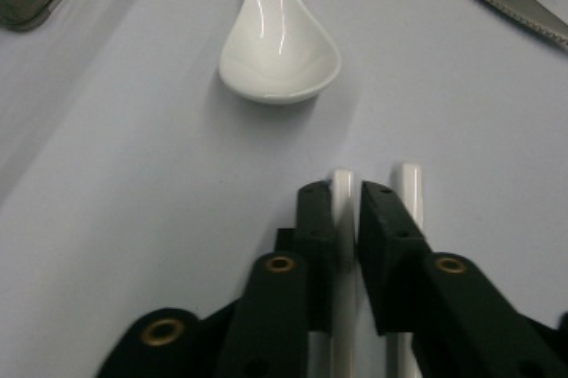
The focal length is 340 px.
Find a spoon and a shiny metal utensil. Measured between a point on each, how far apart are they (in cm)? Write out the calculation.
Spoon: at (280, 63), depth ≈ 13.0 cm
Shiny metal utensil: at (560, 32), depth ≈ 14.4 cm
Gap in the image plane ≈ 11.9 cm
Depth gap = 14.4 - 13.0 = 1.4 cm
Straight-line distance = sqrt(gap in the image plane^2 + depth gap^2) = sqrt(11.9^2 + 1.4^2) = 12.0 cm
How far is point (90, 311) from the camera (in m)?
0.105
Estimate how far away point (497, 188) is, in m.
0.124
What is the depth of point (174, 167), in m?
0.124
